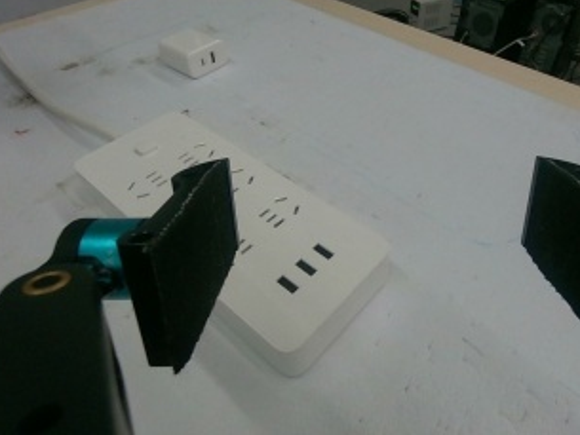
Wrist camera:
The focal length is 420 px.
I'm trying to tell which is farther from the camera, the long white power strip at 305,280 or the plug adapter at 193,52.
The plug adapter

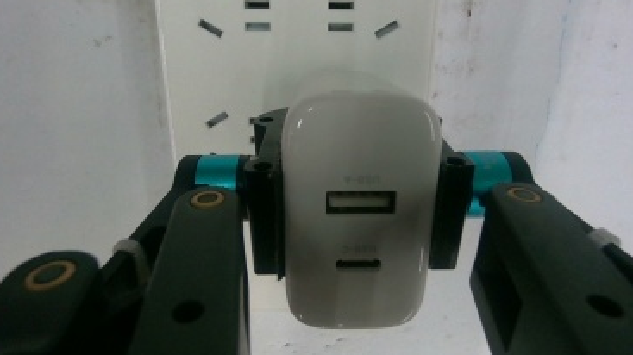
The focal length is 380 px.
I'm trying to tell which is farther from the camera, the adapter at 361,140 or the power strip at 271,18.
The power strip

